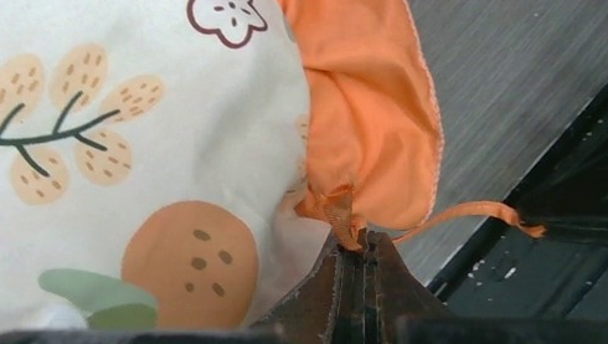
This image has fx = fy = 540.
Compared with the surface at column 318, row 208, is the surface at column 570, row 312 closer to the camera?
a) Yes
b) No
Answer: b
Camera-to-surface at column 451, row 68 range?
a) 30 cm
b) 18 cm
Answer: a
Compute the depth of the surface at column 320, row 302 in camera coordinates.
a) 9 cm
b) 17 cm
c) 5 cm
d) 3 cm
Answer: a
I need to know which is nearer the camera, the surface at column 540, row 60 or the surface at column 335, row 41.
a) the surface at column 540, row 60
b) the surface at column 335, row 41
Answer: b
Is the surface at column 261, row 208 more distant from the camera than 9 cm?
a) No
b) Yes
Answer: b
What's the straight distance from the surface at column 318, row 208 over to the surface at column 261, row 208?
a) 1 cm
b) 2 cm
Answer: b
